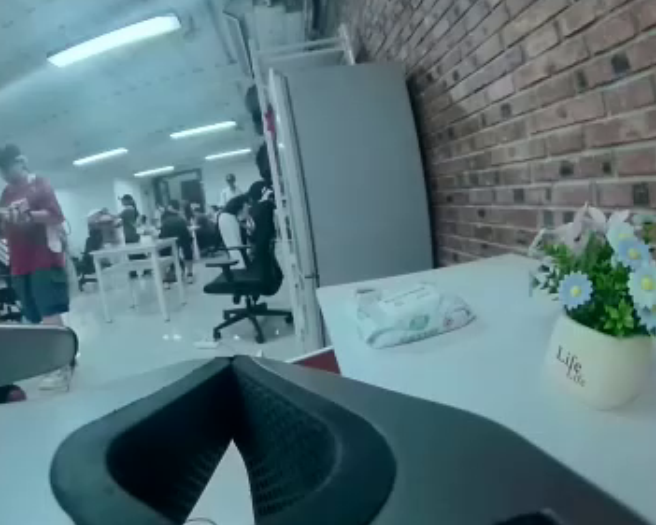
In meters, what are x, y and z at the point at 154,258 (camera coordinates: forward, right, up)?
(2.186, -1.526, -0.007)

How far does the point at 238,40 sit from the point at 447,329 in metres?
2.788

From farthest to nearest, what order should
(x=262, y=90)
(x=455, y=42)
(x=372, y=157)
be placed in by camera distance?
1. (x=262, y=90)
2. (x=372, y=157)
3. (x=455, y=42)

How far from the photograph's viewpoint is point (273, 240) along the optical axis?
2.073 metres

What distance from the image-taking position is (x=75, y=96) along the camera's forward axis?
209.9 centimetres

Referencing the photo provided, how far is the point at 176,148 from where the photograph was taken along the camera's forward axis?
9.853ft

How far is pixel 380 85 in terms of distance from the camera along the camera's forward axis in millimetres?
1024

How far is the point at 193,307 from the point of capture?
267.1 centimetres

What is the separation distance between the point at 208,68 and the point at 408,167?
294.0 cm

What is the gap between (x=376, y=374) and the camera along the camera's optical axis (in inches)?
15.76

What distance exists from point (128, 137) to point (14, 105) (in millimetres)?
1591

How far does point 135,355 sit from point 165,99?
10.092 feet

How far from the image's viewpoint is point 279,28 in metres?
1.918

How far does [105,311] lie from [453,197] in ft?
10.084

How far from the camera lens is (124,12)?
1308mm

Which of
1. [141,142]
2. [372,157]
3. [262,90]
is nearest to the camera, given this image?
[372,157]

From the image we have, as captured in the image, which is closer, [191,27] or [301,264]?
[301,264]

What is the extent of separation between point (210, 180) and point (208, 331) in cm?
197.2

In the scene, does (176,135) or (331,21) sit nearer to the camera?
(331,21)

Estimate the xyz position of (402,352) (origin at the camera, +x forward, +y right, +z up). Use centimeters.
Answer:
(44.1, 11.5, -13.6)

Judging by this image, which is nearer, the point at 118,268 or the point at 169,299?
the point at 118,268

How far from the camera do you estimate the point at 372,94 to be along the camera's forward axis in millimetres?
1027

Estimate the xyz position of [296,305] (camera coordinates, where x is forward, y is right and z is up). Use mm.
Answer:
(1719, -186, -262)
